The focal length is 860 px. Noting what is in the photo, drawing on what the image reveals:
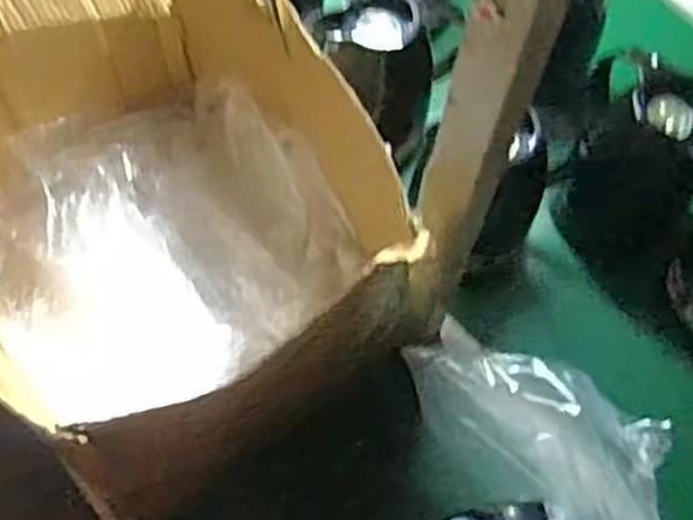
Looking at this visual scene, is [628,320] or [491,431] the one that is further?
[628,320]

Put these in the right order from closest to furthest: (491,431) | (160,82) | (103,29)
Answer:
1. (491,431)
2. (103,29)
3. (160,82)

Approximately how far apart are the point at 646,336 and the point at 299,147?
400 millimetres

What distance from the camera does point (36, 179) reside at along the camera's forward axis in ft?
2.73

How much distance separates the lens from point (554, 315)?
91.3 centimetres

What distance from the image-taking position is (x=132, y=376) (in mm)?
799

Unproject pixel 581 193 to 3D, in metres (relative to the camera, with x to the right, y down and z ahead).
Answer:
(0.235, -0.066, 0.864)

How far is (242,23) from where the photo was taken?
71.5cm

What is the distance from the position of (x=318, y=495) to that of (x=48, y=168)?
1.376ft

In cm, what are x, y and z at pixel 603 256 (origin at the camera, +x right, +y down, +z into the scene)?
(25.9, -0.4, 87.3)

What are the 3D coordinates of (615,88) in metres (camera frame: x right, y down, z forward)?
(0.264, -0.169, 0.845)

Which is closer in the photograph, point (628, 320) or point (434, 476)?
point (434, 476)

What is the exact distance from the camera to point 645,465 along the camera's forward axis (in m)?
0.68

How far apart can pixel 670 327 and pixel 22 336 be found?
0.63 m

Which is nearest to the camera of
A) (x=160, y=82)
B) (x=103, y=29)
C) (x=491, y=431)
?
(x=491, y=431)

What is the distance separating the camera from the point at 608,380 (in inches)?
35.30

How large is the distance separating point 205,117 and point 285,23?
9.03 inches

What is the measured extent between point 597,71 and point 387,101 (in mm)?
221

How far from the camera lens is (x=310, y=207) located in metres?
0.80

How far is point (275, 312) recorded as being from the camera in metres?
0.78

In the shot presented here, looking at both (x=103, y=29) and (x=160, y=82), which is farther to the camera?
(x=160, y=82)

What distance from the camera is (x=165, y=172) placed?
834mm

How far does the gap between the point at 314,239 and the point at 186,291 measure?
12.7 centimetres
